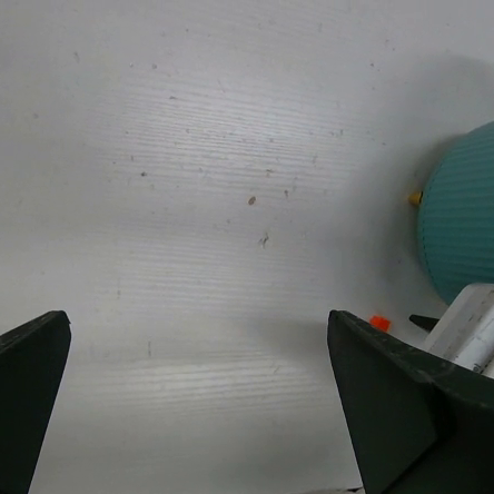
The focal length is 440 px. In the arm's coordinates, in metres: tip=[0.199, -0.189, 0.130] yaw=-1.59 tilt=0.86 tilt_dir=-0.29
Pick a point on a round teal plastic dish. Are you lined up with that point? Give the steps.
Round teal plastic dish: pixel (470, 227)
Where the gripper would land if lowered vertically: (144, 287)
Error right in the picture ≈ 0.180 m
Error up in the picture ≈ 0.035 m
Picture right, in the arm's axes = (cos(yaw), sin(yaw)) = (cos(-1.59), sin(-1.59)) = (-0.019, -1.000)
Picture up, in the arm's axes = (-sin(yaw), cos(yaw)) = (1.000, -0.019)
Move = error right × picture right + error up × picture up = 0.180 × (-0.019, -1.000) + 0.035 × (1.000, -0.019) = (0.032, -0.181) m
New position = tip + move = (0.199, -0.189) + (0.032, -0.181) = (0.231, -0.370) m
Length of the move = √(0.032² + (-0.181)²) = 0.184 m
Lined up (within 0.02 m)? 0.184 ≥ 0.02, so no
